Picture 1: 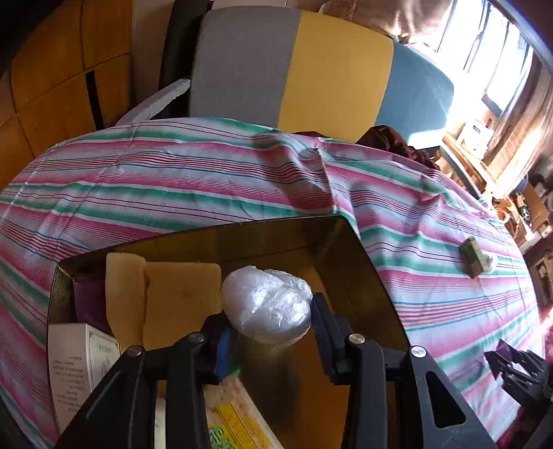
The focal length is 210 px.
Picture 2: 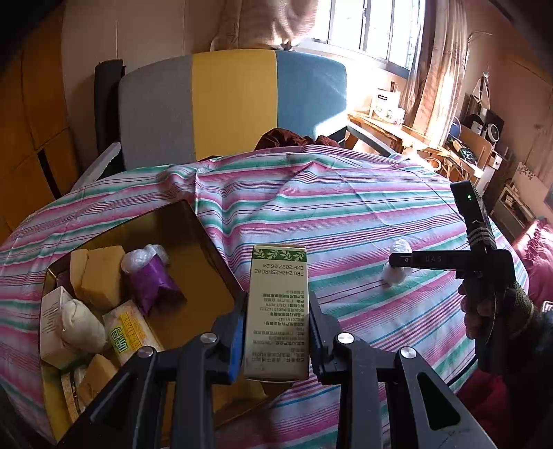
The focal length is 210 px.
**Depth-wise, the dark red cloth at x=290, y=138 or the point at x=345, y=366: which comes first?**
the point at x=345, y=366

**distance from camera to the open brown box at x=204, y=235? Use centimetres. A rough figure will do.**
approximately 26 cm

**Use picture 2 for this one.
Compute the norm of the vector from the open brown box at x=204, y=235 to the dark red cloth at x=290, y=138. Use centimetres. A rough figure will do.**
approximately 55 cm

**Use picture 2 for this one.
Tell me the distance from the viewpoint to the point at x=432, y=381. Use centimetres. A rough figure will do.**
approximately 5 cm

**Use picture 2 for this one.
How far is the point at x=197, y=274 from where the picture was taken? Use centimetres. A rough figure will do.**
approximately 26 cm

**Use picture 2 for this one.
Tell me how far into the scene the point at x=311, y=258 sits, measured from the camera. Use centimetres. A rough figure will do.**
approximately 30 cm

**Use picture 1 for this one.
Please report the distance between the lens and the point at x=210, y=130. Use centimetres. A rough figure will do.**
approximately 31 cm

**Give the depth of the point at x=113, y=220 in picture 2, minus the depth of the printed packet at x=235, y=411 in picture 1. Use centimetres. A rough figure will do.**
22 cm

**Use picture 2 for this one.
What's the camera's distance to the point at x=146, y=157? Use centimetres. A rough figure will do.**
approximately 81 cm

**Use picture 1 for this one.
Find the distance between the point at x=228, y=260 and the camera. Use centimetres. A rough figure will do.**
approximately 20 cm

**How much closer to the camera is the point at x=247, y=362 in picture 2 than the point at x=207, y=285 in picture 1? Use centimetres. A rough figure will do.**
6 cm

